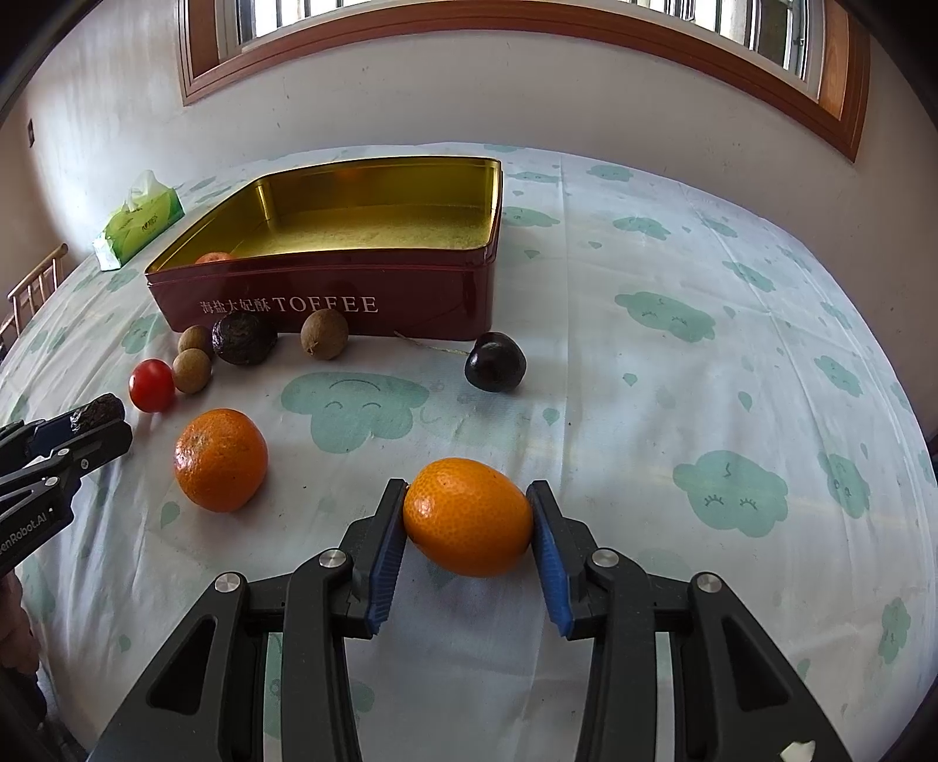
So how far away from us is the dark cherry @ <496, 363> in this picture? In camera coordinates, the dark cherry @ <496, 363> has a depth of 5.9 inches.
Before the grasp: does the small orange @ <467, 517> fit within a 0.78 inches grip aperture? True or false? False.
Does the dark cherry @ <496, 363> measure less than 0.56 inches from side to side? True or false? False.
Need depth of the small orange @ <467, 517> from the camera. The z-distance from the camera to the small orange @ <467, 517> is 3.7 inches.
